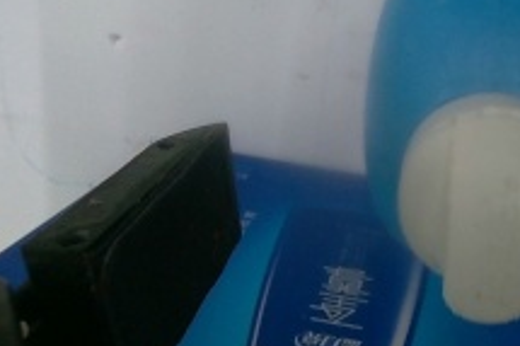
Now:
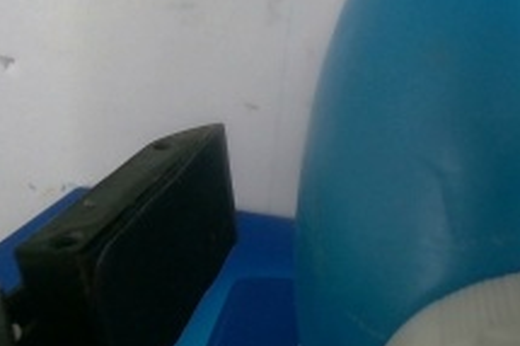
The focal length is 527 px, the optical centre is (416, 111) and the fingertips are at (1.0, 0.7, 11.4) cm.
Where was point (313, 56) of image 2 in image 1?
[354, 39]
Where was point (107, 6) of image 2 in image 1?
out of view
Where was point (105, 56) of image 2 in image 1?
[191, 35]
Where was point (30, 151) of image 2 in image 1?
[127, 111]
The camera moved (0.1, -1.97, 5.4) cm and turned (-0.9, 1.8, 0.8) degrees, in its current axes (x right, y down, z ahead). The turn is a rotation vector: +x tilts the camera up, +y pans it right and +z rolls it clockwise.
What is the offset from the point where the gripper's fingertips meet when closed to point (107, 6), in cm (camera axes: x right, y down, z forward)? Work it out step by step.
In image 1: out of view, so can't triangulate
Depth ≈ 20.6 cm
Right of the camera ≈ -12.2 cm
Down from the camera ≈ -4.2 cm
From the fingertips = (right, down, depth) - fingertips = (-12.2, -4.2, 20.6) - (1.0, 0.7, 11.4) = (-13.2, -4.9, 9.2) cm
Between the fingers? no
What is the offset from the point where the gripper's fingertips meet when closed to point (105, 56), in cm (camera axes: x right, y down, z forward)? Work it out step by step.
In image 1: (191, 35)
Lens distortion: small
Corrected for the turn = (191, 35) rotated by (0.9, -1.8, -0.8) degrees = (169, 29)
Parallax in x = 169 - 105 = 64 px
Pixels from centre = 169 - 416 = -247 px
Depth = (focal length · move right - pixels from centre · move ahead) / parallax = (527 · 0.1 - (-247) · 5.4) / 64 = (52.7 - (-1333.8)) / 64 = 1386.5 / 64 = 21.7 cm
Right of the camera ≈ -13.0 cm
Down from the camera ≈ -2.3 cm
From the fingertips = (right, down, depth) - fingertips = (-13.0, -2.3, 21.7) - (1.0, 0.7, 11.4) = (-14.0, -3.0, 10.3) cm
Between the fingers? no
